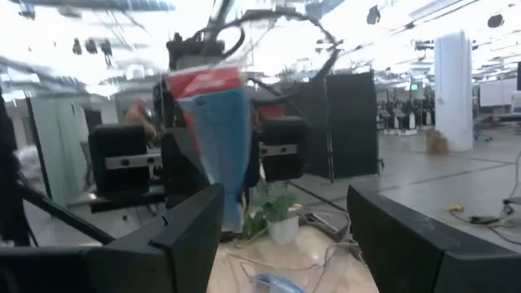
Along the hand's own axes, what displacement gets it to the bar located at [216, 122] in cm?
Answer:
3.4 centimetres left, 2.0 centimetres up and 3.5 centimetres forward to get there.
